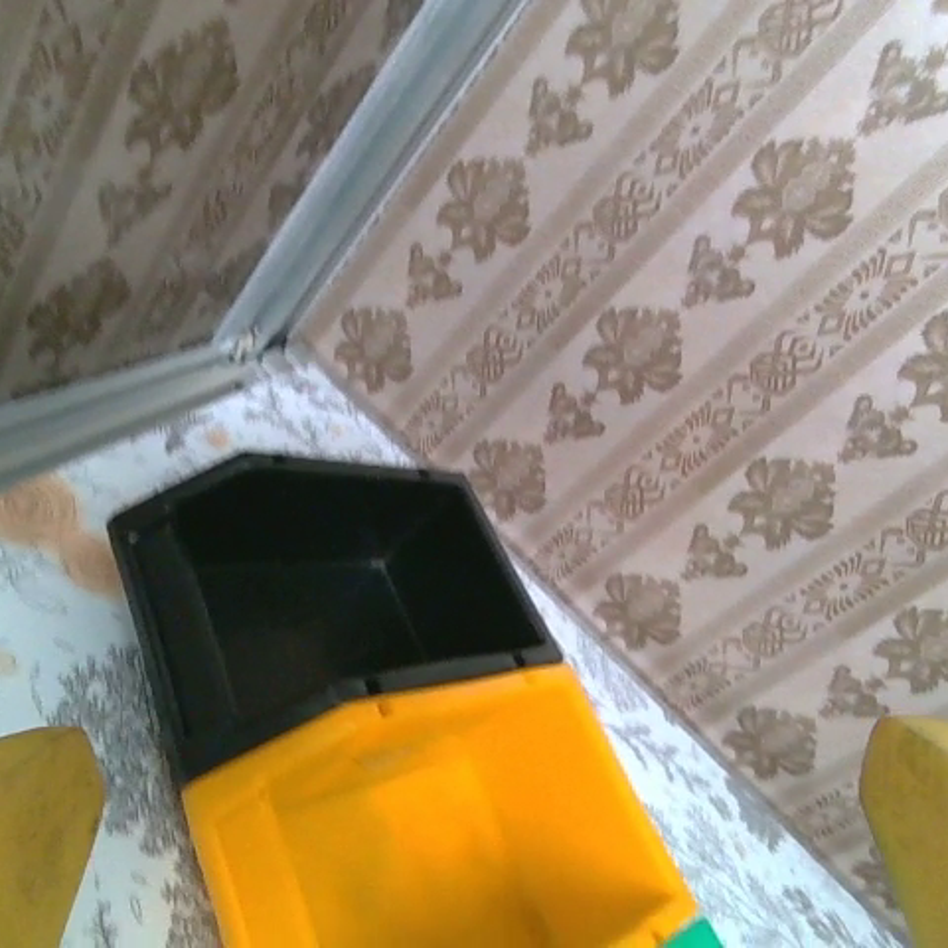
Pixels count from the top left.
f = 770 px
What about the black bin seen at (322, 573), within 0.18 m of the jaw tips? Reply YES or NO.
NO
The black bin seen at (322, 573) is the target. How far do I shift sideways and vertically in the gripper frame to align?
0.082 m to the left / 0.165 m down
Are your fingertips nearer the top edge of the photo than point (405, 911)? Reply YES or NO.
YES
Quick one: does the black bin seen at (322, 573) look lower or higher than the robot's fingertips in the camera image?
higher
